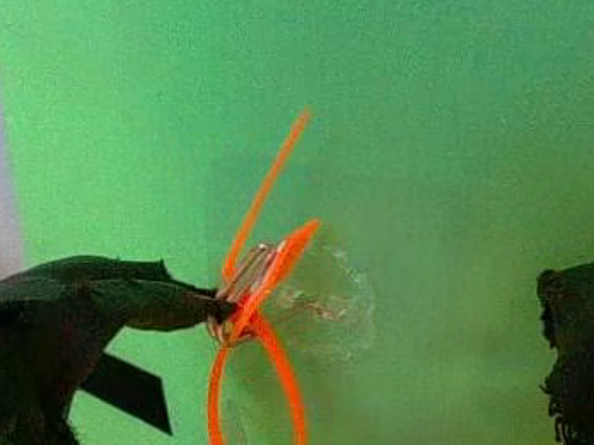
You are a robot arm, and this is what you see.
### Quick sanity check: the point at (485, 67) more than 8 centimetres out from the camera? Format: JSON
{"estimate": true}

### Say the depth of the point at (584, 440). (in cm) Format: JSON
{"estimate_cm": 9}

### Judge whether the point at (98, 145) lies more than 10 centimetres away from the camera. Format: JSON
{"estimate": true}

